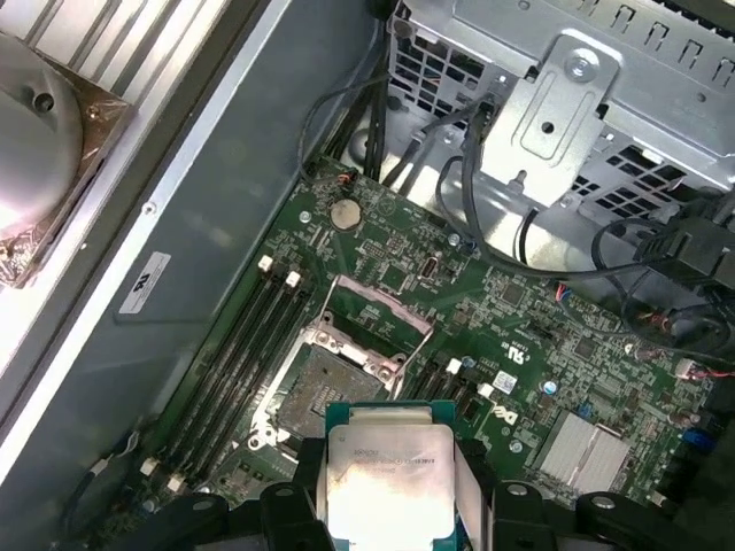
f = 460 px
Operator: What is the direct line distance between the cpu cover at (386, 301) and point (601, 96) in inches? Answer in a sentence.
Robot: Taking depth into account, the cpu cover at (386, 301) and point (601, 96) are 6.5 inches apart.
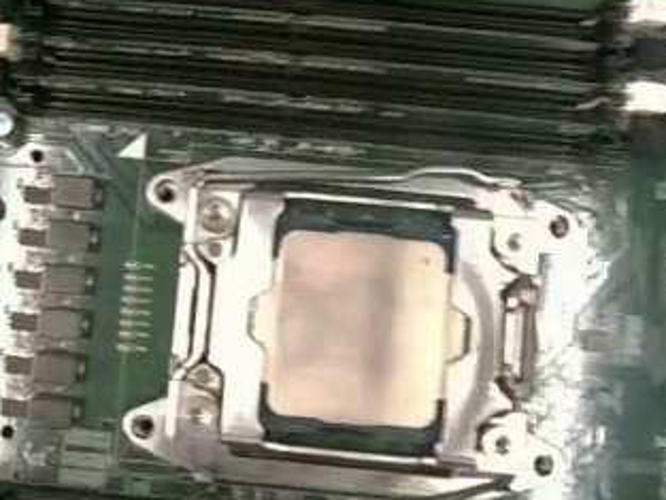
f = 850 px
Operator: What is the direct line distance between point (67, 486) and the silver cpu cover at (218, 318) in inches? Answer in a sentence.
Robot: Taking depth into account, point (67, 486) and the silver cpu cover at (218, 318) are 2.1 inches apart.
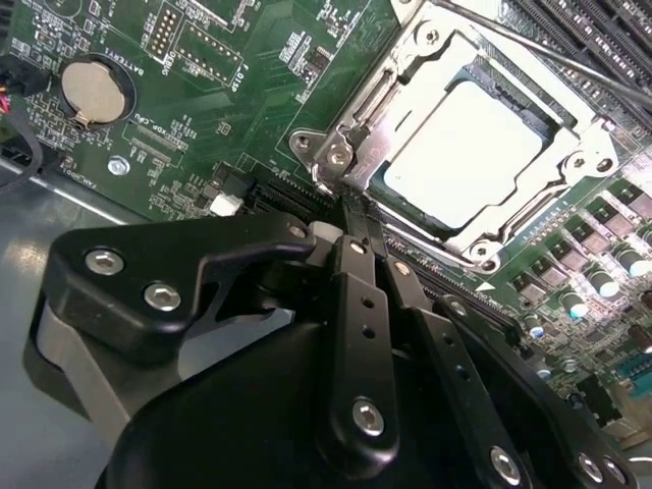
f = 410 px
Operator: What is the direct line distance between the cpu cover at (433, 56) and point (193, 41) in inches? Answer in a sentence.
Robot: Taking depth into account, the cpu cover at (433, 56) and point (193, 41) are 2.9 inches apart.
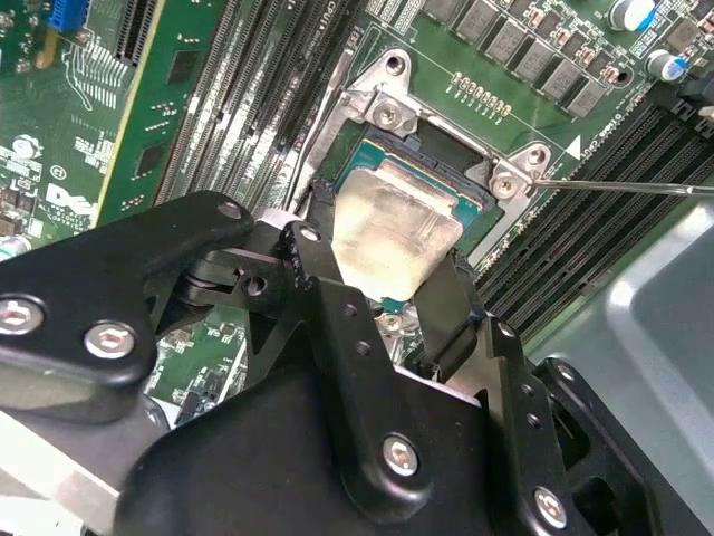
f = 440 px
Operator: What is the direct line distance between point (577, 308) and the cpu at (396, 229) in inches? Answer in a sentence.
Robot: Taking depth into account, point (577, 308) and the cpu at (396, 229) are 3.6 inches apart.
